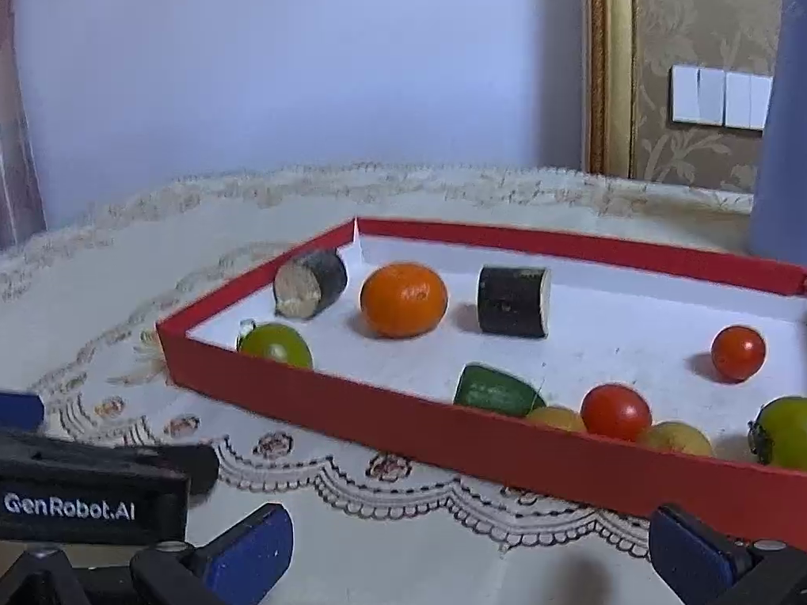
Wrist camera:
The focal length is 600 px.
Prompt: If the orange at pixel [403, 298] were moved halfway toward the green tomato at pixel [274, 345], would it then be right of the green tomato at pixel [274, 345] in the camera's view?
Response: yes

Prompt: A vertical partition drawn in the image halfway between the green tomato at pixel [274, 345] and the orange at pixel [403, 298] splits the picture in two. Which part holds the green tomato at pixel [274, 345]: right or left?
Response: left

